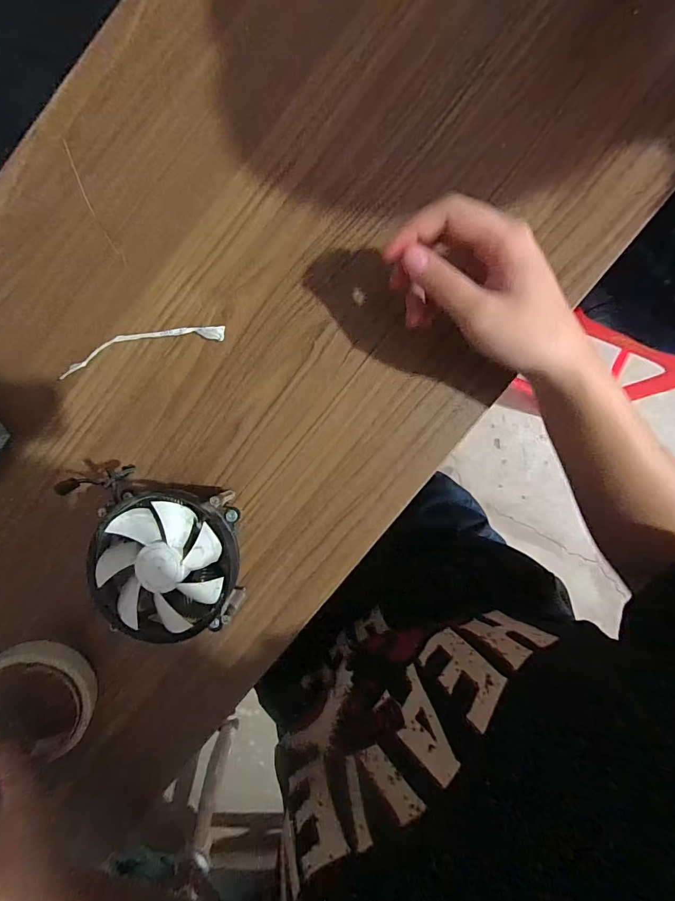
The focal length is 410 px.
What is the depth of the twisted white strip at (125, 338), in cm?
32.5
